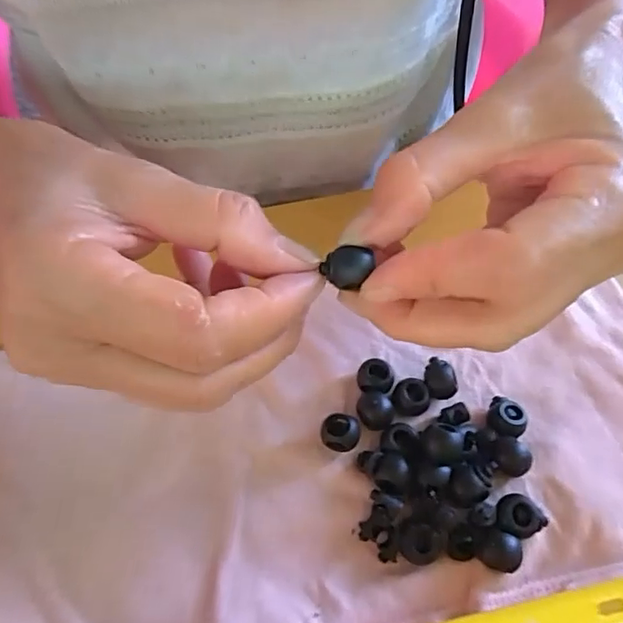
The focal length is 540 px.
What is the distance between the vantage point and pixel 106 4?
8.10 inches

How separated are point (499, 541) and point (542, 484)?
0.108 feet

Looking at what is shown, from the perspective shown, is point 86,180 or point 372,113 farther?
point 372,113

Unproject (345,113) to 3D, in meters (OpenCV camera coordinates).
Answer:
(0.016, -0.095, 0.261)

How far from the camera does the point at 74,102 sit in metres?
0.32

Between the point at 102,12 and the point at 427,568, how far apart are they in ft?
0.79

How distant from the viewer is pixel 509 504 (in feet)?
0.64

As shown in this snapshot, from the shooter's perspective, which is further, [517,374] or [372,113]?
[372,113]

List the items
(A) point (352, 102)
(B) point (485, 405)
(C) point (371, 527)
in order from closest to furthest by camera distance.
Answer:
(C) point (371, 527), (B) point (485, 405), (A) point (352, 102)

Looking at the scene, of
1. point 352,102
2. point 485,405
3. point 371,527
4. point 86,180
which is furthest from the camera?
point 352,102

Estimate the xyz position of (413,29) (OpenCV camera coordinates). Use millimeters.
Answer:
(43, -120, 231)

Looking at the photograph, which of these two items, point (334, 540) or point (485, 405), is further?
point (485, 405)

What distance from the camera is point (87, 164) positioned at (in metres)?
0.16

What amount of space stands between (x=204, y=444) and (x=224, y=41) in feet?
0.54

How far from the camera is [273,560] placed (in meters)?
0.20

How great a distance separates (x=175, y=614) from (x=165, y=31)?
0.724 ft

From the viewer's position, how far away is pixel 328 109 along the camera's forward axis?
258 mm

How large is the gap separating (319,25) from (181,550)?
0.21 m

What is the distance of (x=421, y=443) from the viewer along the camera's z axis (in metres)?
0.20

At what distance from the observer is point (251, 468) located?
0.692 ft

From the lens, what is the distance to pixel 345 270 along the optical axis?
0.16 meters

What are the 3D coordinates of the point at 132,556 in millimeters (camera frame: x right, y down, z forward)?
(-64, 88, 193)

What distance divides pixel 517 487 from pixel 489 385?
0.145ft
